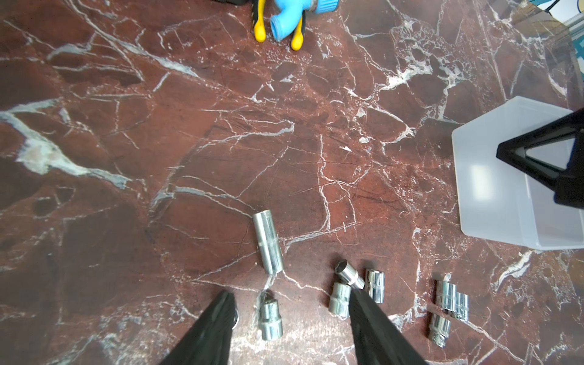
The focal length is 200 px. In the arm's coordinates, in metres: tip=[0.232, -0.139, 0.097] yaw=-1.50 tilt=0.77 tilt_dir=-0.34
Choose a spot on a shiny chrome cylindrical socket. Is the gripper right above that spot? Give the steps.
Shiny chrome cylindrical socket: at (266, 233)
Where the gripper would land: (255, 267)
Error right in the image ≈ 0.006 m
Error up in the image ≈ 0.027 m
Image right, in the arm's axes = (cos(yaw), sin(yaw)) = (cos(-1.50), sin(-1.50)) = (0.071, -0.997)
Image up, in the arm's axes = (-sin(yaw), cos(yaw)) = (0.997, 0.071)
Move = error right × image right + error up × image up = 0.006 × (0.071, -0.997) + 0.027 × (0.997, 0.071) = (0.027, -0.004) m
Goal = tip + move = (0.232, -0.139) + (0.027, -0.004) = (0.259, -0.143) m
Distance to move = √(0.027² + (-0.004)²) = 0.027 m
Lined up (within 0.02 m)? 0.027 ≥ 0.02, so no
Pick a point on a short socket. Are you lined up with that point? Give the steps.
Short socket: at (345, 270)
Where the gripper would land: (255, 267)
Error right in the image ≈ 0.079 m
Error up in the image ≈ -0.005 m
Image right, in the arm's axes = (cos(yaw), sin(yaw)) = (cos(-1.50), sin(-1.50)) = (0.071, -0.997)
Image up, in the arm's axes = (-sin(yaw), cos(yaw)) = (0.997, 0.071)
Move = error right × image right + error up × image up = 0.079 × (0.071, -0.997) + (-0.005) × (0.997, 0.071) = (0.001, -0.079) m
Goal = tip + move = (0.232, -0.139) + (0.001, -0.079) = (0.233, -0.218) m
Distance to move = √(0.001² + (-0.079)²) = 0.079 m
Lined up (within 0.02 m)? 0.079 ≥ 0.02, so no
